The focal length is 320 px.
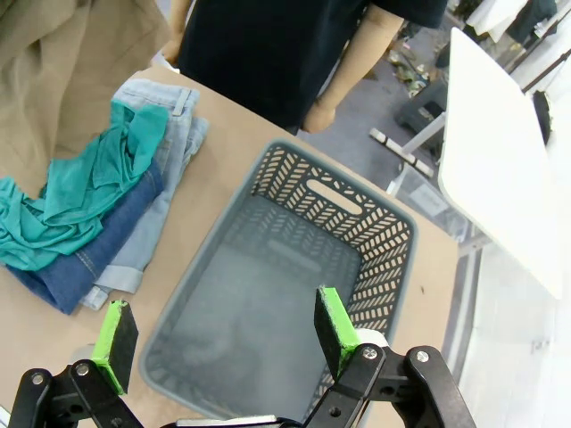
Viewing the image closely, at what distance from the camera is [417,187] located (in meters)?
1.728

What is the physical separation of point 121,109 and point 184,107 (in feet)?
0.301

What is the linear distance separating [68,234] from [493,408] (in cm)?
167.0

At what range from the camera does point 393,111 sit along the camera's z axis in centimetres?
212.2

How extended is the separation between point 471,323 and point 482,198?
125.3 centimetres

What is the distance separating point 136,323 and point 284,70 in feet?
1.594

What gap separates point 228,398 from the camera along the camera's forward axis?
13.88 inches

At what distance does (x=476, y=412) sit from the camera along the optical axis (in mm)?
1167

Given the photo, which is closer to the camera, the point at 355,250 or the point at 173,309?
the point at 173,309

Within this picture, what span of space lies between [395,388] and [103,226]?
342mm

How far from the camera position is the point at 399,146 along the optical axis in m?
1.909

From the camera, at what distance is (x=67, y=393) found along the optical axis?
76 millimetres

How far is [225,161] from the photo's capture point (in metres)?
0.484

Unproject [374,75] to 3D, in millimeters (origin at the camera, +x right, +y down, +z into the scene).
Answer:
(668, -1111, 2234)

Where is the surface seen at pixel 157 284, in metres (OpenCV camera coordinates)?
(-0.163, 0.080, 0.381)

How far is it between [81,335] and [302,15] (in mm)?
564

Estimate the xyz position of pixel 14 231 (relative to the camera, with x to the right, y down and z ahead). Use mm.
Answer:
(-296, 11, 262)

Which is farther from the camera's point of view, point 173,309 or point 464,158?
point 464,158

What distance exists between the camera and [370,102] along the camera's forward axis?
81.37 inches

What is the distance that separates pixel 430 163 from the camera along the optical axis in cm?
200.7

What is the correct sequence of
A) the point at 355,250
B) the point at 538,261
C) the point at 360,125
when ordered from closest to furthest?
the point at 355,250
the point at 538,261
the point at 360,125

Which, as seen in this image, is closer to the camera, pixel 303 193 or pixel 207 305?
pixel 207 305

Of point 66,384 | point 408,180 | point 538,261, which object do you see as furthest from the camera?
point 408,180
